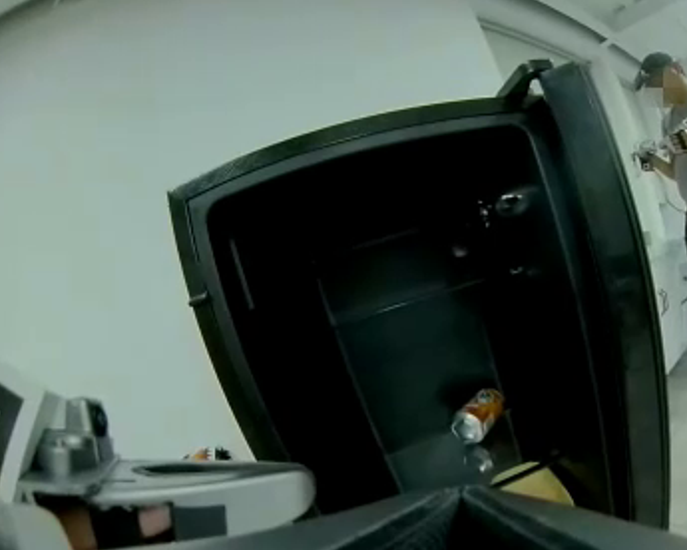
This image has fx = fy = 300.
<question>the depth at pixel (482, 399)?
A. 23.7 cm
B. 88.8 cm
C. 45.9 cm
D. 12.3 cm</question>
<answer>C</answer>
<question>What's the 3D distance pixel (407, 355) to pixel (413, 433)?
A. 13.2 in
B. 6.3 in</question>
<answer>B</answer>
